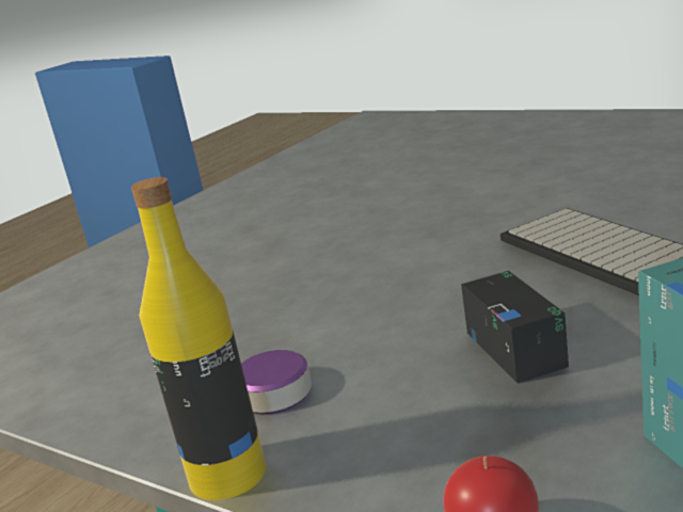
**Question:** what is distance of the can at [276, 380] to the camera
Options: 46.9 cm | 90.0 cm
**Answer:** 90.0 cm

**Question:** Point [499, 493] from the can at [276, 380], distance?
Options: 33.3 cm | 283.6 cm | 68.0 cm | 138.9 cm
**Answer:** 33.3 cm

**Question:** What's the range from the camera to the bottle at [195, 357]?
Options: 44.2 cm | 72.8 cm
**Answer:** 72.8 cm

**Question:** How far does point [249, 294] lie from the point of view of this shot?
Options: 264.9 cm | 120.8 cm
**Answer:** 120.8 cm

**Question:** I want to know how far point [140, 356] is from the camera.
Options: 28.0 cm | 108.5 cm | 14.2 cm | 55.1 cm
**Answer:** 108.5 cm

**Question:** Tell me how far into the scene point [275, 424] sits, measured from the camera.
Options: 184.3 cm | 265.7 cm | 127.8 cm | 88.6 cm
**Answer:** 88.6 cm

